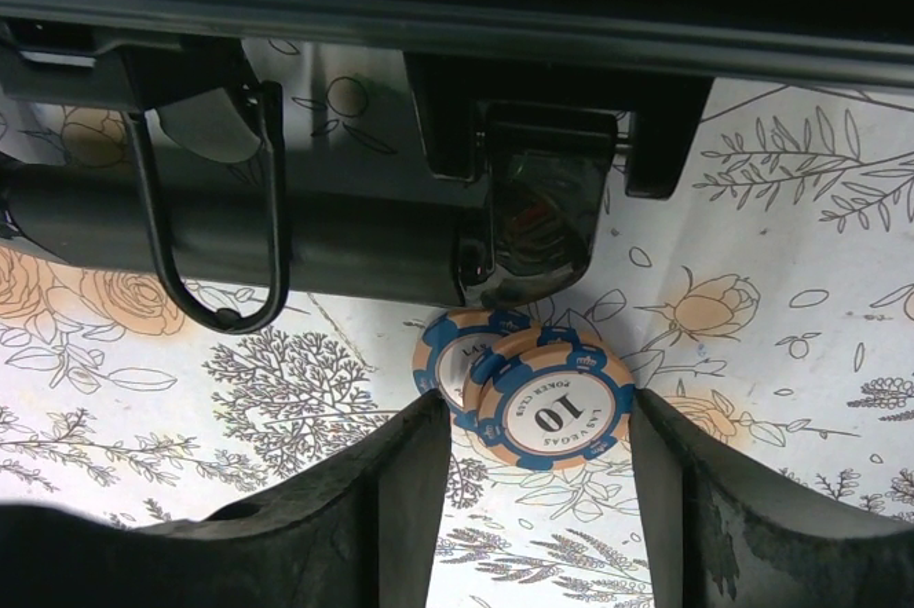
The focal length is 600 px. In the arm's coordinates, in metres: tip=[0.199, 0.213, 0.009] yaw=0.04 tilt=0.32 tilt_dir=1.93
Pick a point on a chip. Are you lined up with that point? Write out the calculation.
Chip: pixel (559, 395)
Where the gripper would land: (539, 400)
Error right in the image ~ 0.005 m
Error up in the image ~ 0.011 m
Image right, in the arm's axes = (cos(yaw), sin(yaw)) = (cos(0.04), sin(0.04)) = (0.999, 0.040)
Image up, in the arm's axes = (-sin(yaw), cos(yaw)) = (-0.040, 0.999)
Move = error right * image right + error up * image up = 0.005 * (0.999, 0.040) + 0.011 * (-0.040, 0.999) = (0.005, 0.011) m
Goal = tip + move = (0.199, 0.213) + (0.005, 0.011) = (0.204, 0.224) m
Length of the move = sqrt(0.005**2 + 0.011**2) = 0.012 m
Lined up (within 0.02 m)? 0.012 < 0.02, so yes
